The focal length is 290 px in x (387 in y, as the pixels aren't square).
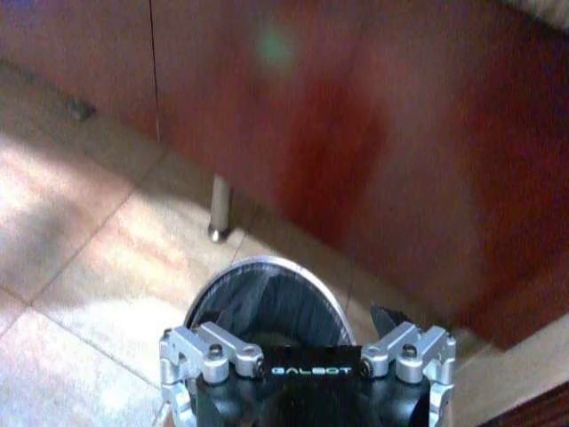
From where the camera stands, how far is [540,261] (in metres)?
0.440

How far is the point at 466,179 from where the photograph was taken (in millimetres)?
422

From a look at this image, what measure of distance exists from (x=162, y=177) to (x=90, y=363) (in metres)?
0.400

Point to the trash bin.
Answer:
(258, 298)

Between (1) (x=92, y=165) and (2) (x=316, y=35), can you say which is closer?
(2) (x=316, y=35)

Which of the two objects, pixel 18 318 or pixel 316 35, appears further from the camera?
pixel 18 318

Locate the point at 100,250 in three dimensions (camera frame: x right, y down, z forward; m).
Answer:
(-0.430, 0.053, 0.663)

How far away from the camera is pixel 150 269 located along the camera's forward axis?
0.672m

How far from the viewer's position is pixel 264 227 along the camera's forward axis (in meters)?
0.822

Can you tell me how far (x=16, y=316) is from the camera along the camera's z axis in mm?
552

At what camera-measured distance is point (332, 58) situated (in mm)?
406

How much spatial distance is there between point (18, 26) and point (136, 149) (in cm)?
31.3

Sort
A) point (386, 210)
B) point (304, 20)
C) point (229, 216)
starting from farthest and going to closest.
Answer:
point (229, 216) → point (386, 210) → point (304, 20)

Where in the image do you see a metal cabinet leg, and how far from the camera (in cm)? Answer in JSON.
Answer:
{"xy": [216, 209], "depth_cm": 71.3}

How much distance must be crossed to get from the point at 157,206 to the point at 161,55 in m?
0.347

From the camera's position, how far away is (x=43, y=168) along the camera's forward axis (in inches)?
28.76

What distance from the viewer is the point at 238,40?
0.441 m

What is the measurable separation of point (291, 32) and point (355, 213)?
25.0 cm

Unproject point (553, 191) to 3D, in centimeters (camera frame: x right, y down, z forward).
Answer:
(35.7, -2.8, 38.6)
